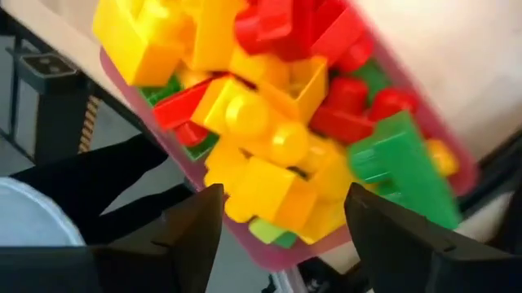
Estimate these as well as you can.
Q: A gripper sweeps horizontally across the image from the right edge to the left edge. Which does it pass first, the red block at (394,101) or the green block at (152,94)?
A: the red block
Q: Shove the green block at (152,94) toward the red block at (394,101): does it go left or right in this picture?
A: right
